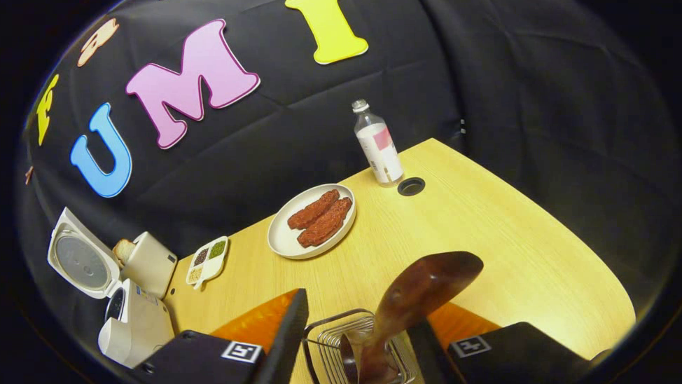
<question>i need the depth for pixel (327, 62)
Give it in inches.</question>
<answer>approx. 20.2 in</answer>
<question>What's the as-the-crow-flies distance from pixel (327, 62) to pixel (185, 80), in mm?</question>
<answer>approx. 397 mm</answer>
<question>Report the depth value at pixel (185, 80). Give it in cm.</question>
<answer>approx. 42.5 cm</answer>
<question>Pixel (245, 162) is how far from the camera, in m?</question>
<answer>approx. 0.588 m</answer>
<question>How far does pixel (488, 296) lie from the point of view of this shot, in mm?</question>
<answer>approx. 181 mm</answer>
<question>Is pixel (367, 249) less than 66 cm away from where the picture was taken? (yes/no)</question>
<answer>yes</answer>
